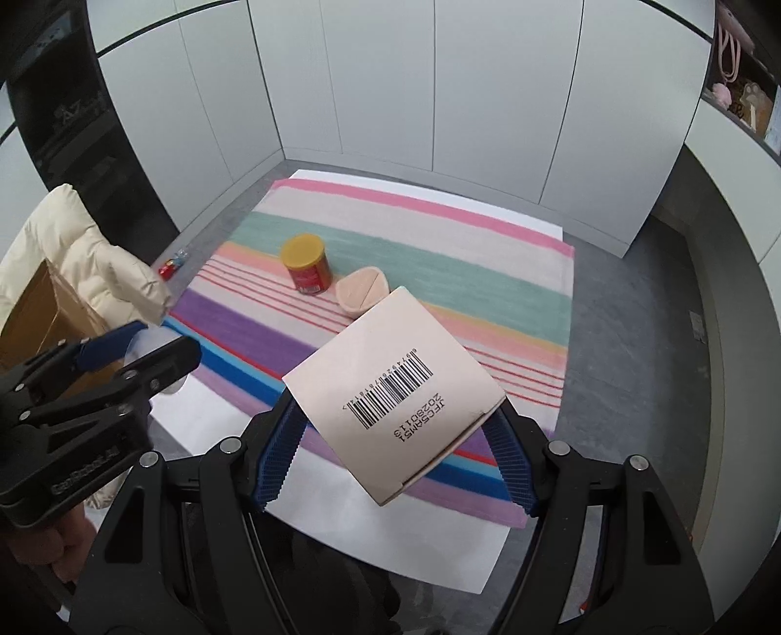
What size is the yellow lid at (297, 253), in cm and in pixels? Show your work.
Actual size ≈ 5.6 cm
Opposite edges: (282, 261), (322, 241)
Apparent size = √((322 - 282)² + (261 - 241)²) = 45 px
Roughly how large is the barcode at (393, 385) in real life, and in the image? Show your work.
Actual size ≈ 2.5 cm
Opposite edges: (356, 417), (423, 361)
Apparent size = √((423 - 356)² + (417 - 361)²) = 87 px
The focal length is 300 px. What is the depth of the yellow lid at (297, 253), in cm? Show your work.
Depth = focal length · actual size / apparent size = 300 · 5.6 / 45 = 37.3 cm
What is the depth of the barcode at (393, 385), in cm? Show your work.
Depth = focal length · actual size / apparent size = 300 · 2.5 / 87 = 8.6 cm
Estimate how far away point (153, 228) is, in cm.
95.4
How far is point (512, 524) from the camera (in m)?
0.227
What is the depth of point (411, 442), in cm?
7.8
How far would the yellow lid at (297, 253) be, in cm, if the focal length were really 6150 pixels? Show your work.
Depth = focal length · actual size / apparent size = 6150 · 5.6 / 45 = 765.3 cm
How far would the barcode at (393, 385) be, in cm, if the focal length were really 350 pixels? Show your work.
Depth = focal length · actual size / apparent size = 350 · 2.5 / 87 = 10.1 cm
